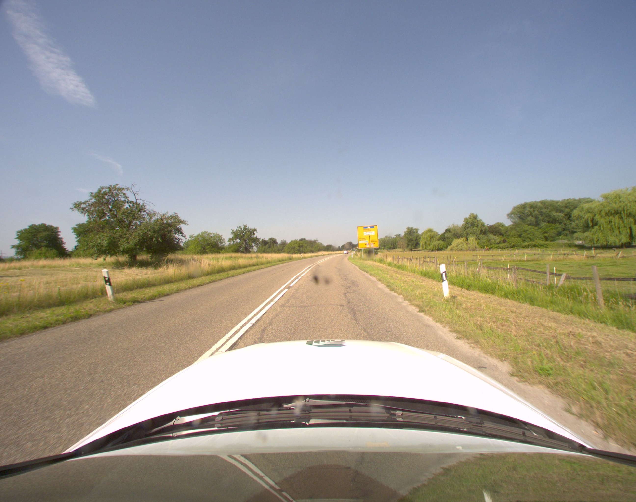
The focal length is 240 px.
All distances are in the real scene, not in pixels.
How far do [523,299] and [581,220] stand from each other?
3097 inches

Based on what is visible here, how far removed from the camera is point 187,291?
9757mm

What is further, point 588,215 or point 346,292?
point 588,215

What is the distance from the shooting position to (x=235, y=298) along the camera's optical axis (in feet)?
25.7

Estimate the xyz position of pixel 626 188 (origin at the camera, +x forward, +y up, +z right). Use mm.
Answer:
(53956, 13789, 68954)

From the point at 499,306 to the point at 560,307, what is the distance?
7.88 feet

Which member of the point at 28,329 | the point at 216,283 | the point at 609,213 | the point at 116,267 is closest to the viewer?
the point at 28,329

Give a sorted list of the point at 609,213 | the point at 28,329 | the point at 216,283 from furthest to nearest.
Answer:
1. the point at 609,213
2. the point at 216,283
3. the point at 28,329

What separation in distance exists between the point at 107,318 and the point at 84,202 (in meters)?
20.2

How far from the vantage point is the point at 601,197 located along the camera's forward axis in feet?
184

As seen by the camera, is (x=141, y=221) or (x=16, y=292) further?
(x=141, y=221)

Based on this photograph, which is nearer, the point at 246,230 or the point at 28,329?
the point at 28,329

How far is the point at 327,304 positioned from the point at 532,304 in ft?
22.1

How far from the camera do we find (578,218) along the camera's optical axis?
2383 inches

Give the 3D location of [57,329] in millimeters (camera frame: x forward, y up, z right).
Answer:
(4870, -1617, -5425)

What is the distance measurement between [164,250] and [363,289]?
884 inches

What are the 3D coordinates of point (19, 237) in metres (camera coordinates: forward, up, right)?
(75.73, 3.84, -96.29)

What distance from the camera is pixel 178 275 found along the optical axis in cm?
1283

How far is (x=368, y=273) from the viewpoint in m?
14.3

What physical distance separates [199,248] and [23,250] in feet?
212

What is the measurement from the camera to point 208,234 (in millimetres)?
69958

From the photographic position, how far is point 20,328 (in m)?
4.72

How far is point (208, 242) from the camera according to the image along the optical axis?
66.8 meters
